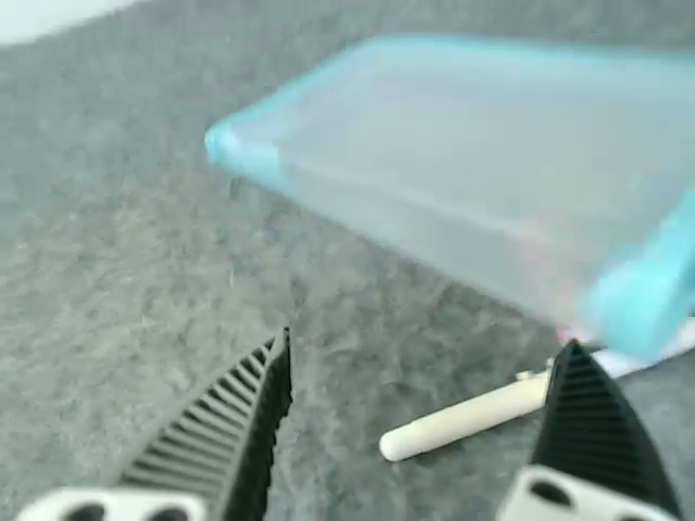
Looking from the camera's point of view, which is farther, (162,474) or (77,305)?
(77,305)

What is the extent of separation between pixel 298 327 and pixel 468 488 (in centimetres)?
9.0

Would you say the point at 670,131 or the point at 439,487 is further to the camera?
the point at 670,131

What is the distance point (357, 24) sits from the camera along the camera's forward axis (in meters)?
0.285

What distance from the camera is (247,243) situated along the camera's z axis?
0.230m

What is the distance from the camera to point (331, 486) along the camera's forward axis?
0.183 meters

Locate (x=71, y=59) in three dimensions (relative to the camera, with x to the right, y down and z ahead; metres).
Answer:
(-0.172, -0.128, 0.307)

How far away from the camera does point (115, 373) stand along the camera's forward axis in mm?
213

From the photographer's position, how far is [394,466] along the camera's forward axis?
0.599ft

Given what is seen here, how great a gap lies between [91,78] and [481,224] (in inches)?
9.70

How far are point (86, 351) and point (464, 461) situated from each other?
16.7 centimetres

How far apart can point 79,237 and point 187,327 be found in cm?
8.1

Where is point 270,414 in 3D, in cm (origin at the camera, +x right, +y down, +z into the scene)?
(-1.6, 3.2, 10.6)

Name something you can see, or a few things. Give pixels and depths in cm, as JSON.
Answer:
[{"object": "white stick", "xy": [462, 417], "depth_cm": 17.7}]

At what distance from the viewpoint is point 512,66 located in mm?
252

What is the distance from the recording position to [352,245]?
0.221 meters

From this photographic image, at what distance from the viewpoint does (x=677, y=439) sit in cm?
17.2

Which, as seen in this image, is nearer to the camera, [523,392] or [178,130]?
[523,392]
